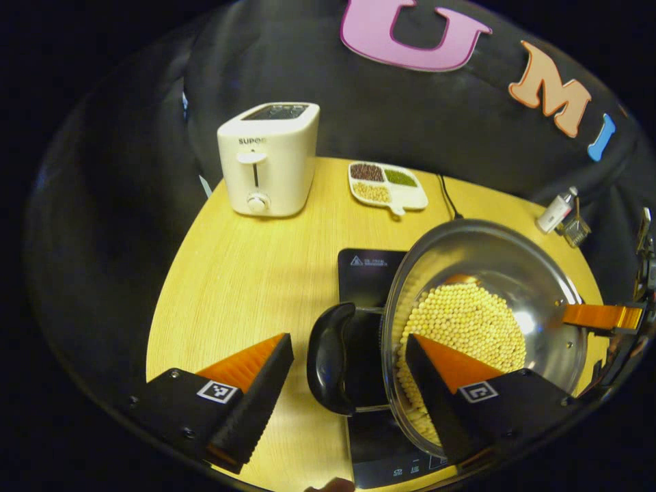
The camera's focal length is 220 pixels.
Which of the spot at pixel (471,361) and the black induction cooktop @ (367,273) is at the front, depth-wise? The spot at pixel (471,361) is closer.
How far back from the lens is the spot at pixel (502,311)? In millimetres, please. Around 181 millimetres.
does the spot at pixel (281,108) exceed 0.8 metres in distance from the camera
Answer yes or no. No.
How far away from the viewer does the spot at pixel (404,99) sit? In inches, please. 12.9 inches or so.
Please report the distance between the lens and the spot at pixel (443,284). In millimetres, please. Maybe 203 millimetres.
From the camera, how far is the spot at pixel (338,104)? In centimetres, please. Its depth is about 35.8 centimetres.
